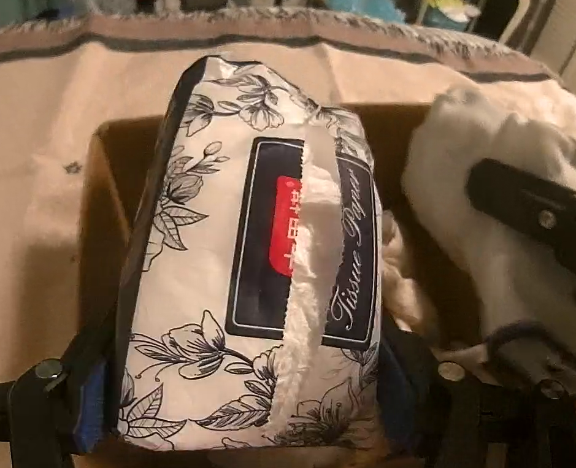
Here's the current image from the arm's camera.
**Question:** How far into the scene is the cardboard box near column 105, row 215, counting from the camera?
a. 0.23 meters
b. 0.16 meters
**Answer:** b

**Question:** How far into the scene is point column 399, row 0, counting from the camera?
a. 1.72 meters
b. 0.86 meters
c. 0.43 meters
d. 3.44 meters
**Answer:** a

**Question:** How far into the scene is the tissue pack near column 253, row 252, counting from the camera?
a. 0.06 meters
b. 0.08 meters
**Answer:** b

**Question:** How far into the scene is point column 538, row 106, counting from the camera?
a. 0.42 meters
b. 0.87 meters
c. 0.21 meters
d. 1.79 meters
**Answer:** a

**Question:** How far into the scene is point column 139, row 19, counting from the camera?
a. 0.21 meters
b. 0.34 meters
**Answer:** b

**Question:** How far into the scene is point column 93, row 436, counting from the camera?
a. 0.06 meters
b. 0.13 meters
c. 0.28 meters
**Answer:** a

**Question:** i need the depth for point column 518, row 12
a. 0.73 meters
b. 1.65 meters
c. 1.10 meters
d. 0.49 meters
**Answer:** b

